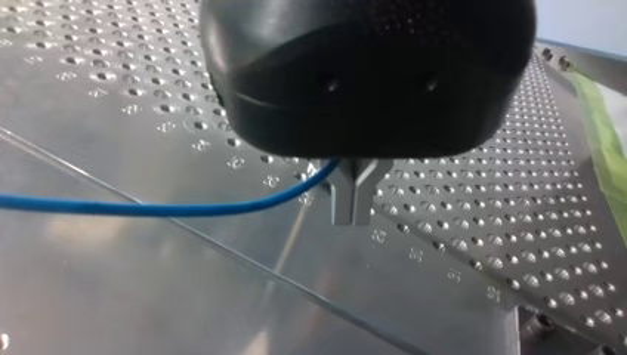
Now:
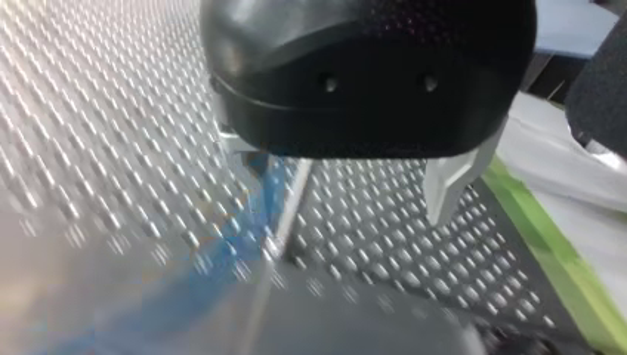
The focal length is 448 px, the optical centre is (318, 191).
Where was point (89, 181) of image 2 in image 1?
[165, 77]
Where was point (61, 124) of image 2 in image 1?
[162, 33]
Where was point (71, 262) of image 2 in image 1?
[117, 129]
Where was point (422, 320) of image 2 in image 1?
[456, 288]
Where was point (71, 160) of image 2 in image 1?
[157, 59]
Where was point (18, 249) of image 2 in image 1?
[77, 107]
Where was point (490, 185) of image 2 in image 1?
[607, 196]
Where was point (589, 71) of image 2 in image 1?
out of view
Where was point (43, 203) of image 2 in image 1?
[116, 82]
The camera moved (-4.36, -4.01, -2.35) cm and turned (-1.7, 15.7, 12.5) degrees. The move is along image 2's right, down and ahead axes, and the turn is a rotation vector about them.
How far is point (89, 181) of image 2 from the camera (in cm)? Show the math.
Match in image 1: (165, 77)
Lens distortion: small
Without the rotation = (165, 77) rotated by (1.7, -15.7, -12.5) degrees = (-20, 100)
Disparity in x = -20 - 89 = -109 px
Pixels from centre = -20 - 318 = -338 px
Depth = (focal length * move right - pixels from centre * move ahead) / disparity = (448 * (-4.36) - (-338) * (-2.35)) / (-109) = (-1953.28 - 794.3) / (-109) = -2747.58 / (-109) = 25.2 cm
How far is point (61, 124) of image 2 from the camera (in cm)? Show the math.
Match in image 1: (162, 33)
Lens distortion: small
Without the rotation = (162, 33) rotated by (1.7, -15.7, -12.5) degrees = (-37, 50)
Disparity in x = -37 - 61 = -98 px
Pixels from centre = -37 - 318 = -355 px
Depth = (focal length * move right - pixels from centre * move ahead) / disparity = (448 * (-4.36) - (-355) * (-2.35)) / (-98) = (-1953.28 - 834.25) / (-98) = -2787.53 / (-98) = 28.4 cm
